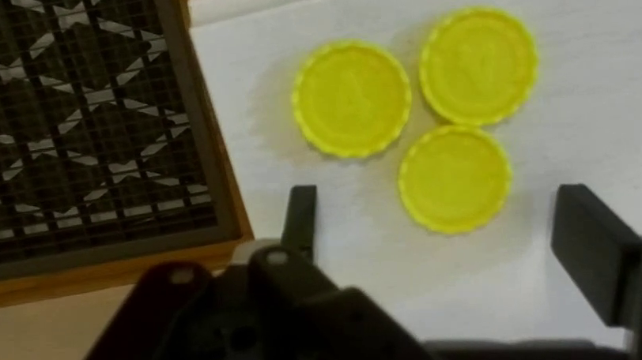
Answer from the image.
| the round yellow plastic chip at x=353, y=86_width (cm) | 3.2 |
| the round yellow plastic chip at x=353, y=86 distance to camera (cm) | 15.5 |
